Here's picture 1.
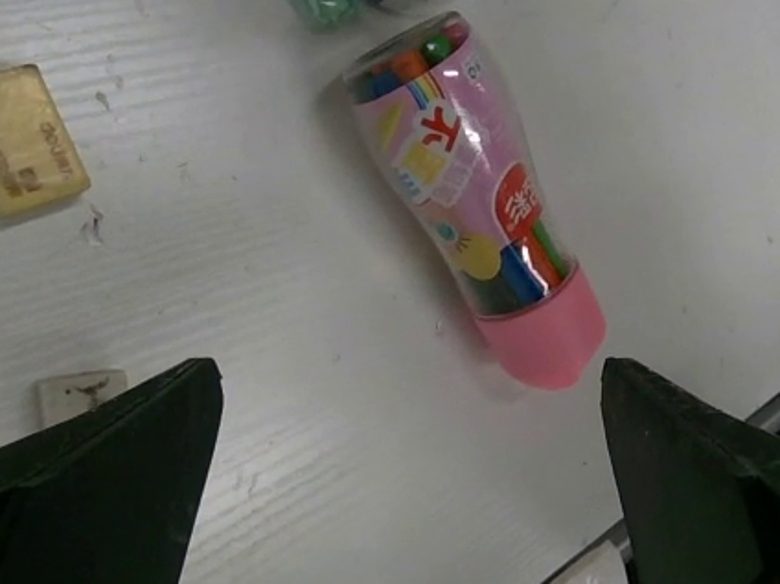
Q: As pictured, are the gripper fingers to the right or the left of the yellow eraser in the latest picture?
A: right
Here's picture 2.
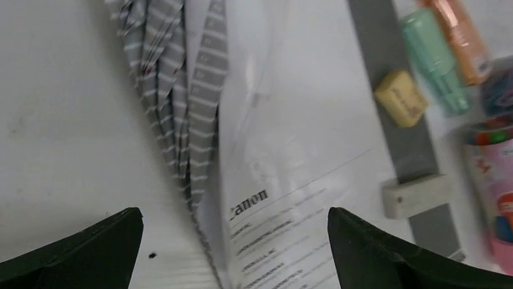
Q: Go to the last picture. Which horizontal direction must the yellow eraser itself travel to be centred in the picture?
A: left
